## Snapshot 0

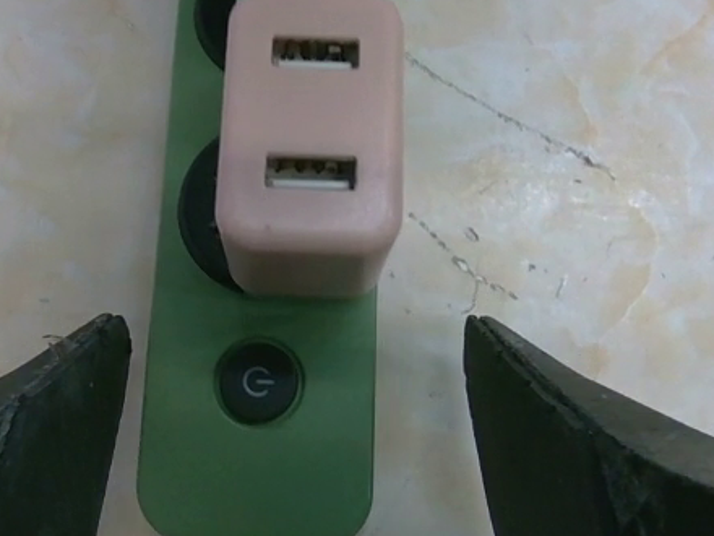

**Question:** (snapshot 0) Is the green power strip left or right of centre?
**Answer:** left

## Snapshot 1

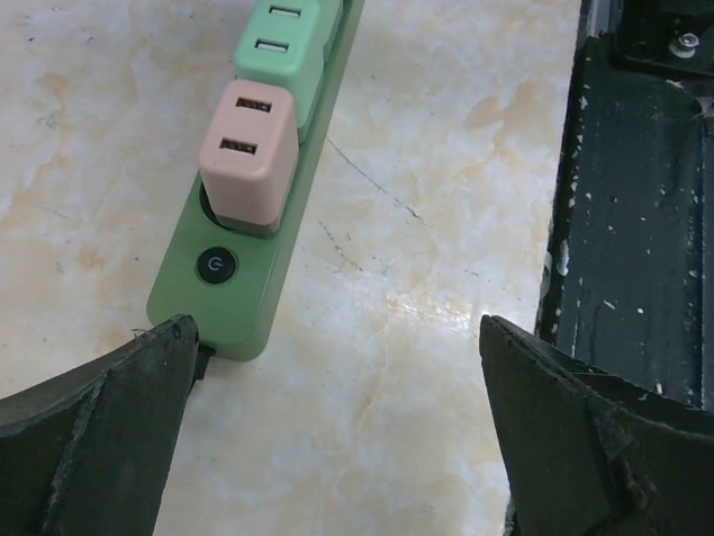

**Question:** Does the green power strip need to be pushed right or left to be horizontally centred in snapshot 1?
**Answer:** right

